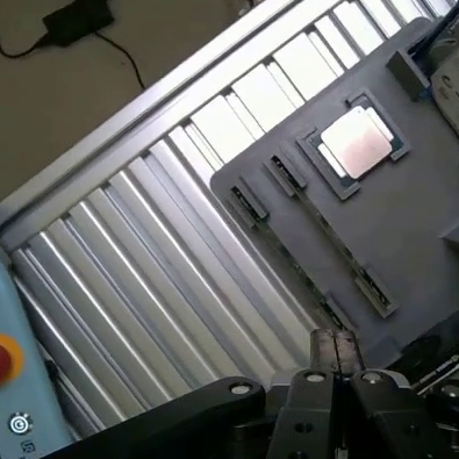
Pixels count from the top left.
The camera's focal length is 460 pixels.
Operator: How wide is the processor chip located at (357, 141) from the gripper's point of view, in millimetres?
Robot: 50 millimetres
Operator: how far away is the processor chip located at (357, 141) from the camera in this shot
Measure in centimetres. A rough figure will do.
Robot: 33 centimetres
